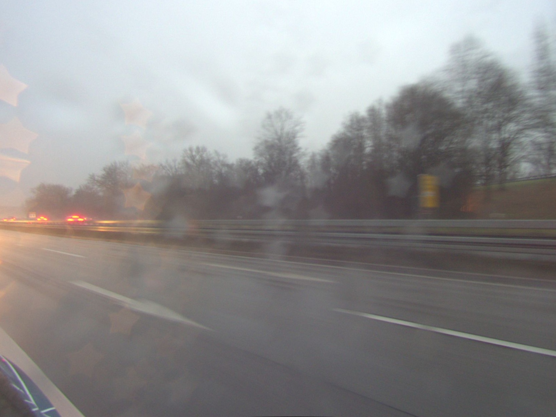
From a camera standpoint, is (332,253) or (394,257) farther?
(332,253)

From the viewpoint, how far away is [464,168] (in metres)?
27.9

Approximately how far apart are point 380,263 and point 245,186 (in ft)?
152

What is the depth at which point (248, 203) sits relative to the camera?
1942 inches

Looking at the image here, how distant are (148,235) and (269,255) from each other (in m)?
10.7

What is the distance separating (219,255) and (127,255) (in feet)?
11.7

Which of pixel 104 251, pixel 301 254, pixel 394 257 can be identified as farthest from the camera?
pixel 104 251

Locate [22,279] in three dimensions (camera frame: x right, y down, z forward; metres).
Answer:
(-6.26, 1.70, 8.84)

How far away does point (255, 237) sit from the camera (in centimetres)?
1366

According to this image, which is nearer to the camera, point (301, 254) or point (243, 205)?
point (301, 254)

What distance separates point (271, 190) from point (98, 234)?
28.4m

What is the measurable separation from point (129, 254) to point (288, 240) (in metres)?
6.10

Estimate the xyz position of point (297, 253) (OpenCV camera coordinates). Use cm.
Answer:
(68, 146, 1153)

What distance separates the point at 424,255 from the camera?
973 cm

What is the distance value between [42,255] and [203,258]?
814 cm

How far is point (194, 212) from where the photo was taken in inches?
2301

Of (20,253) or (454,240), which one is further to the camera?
(20,253)

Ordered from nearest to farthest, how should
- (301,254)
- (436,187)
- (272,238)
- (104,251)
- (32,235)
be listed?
(301,254)
(272,238)
(104,251)
(436,187)
(32,235)

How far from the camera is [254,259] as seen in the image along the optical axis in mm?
11109

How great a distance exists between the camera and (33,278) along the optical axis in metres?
8.97

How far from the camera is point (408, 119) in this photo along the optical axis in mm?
1270

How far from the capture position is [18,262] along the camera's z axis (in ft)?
40.0

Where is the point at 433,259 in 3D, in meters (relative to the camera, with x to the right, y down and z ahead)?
(4.03, 1.28, 8.77)
